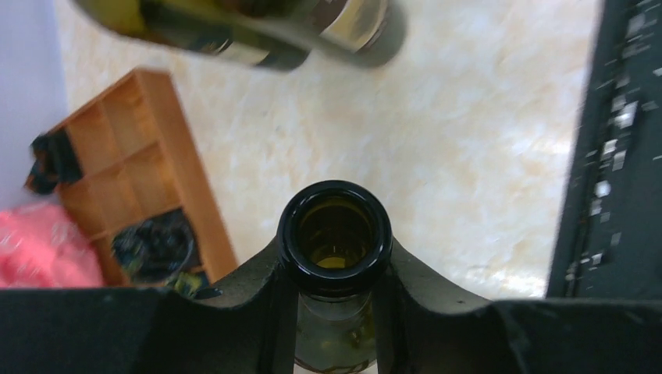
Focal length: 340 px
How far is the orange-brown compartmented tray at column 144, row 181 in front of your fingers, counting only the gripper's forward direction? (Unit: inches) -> 8.8 in
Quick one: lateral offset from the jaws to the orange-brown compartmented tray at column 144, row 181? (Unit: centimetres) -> left 26.7 cm
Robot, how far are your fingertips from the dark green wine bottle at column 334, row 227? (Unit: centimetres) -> 4.7 cm
